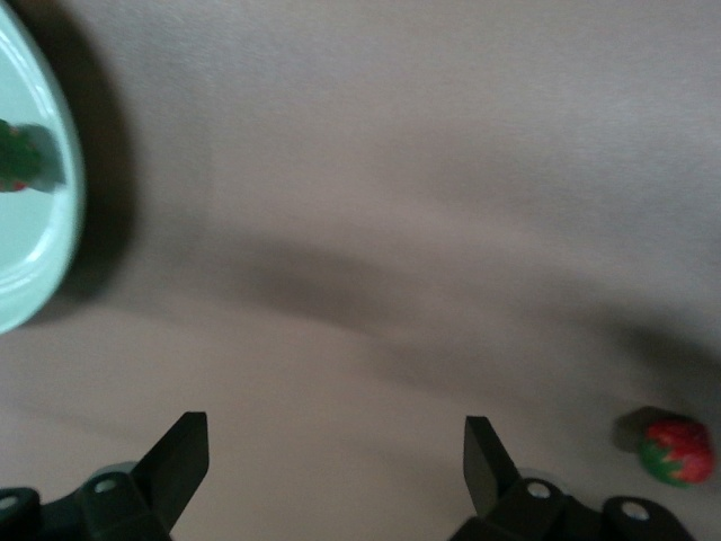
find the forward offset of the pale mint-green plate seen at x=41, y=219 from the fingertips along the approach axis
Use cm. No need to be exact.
6 cm
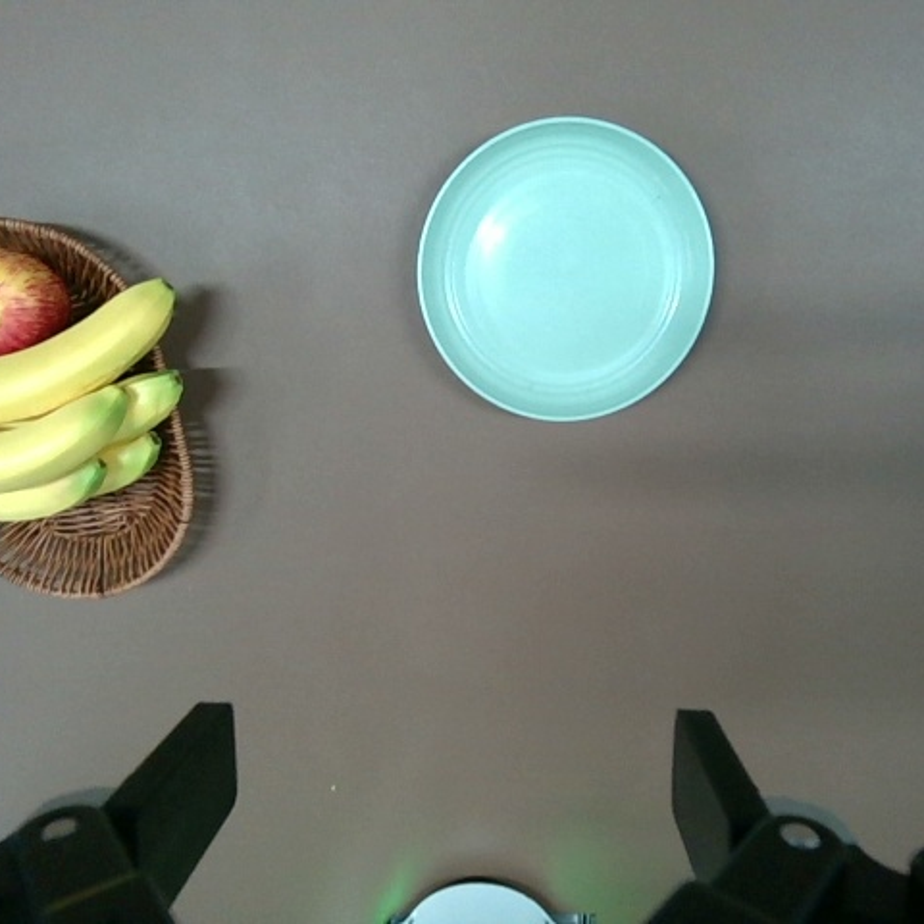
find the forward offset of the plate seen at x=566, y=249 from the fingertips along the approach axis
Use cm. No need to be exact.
37 cm
